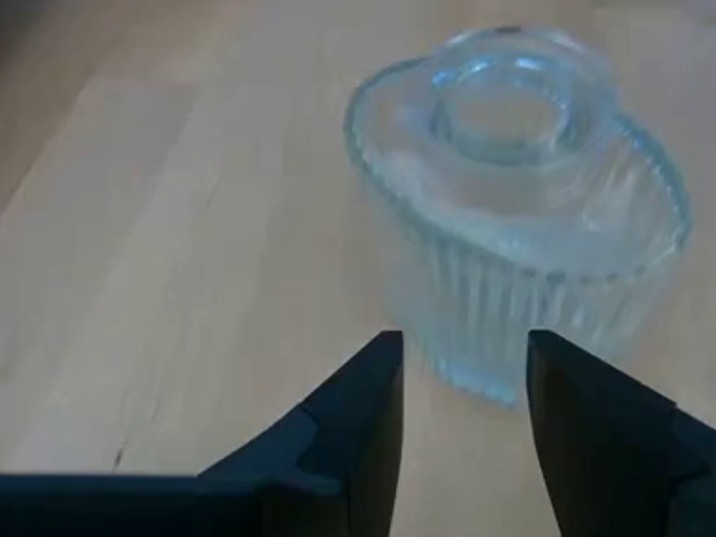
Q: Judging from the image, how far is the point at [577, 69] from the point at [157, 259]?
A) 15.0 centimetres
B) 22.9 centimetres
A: A)
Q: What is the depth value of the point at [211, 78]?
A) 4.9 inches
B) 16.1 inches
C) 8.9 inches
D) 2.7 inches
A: C)
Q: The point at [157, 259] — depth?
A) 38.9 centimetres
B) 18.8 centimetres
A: B)
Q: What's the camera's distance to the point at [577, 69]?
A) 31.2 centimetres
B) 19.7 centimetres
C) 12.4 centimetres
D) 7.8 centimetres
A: B)
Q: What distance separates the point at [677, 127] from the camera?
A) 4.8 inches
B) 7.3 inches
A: B)
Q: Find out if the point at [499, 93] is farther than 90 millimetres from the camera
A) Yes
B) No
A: A)
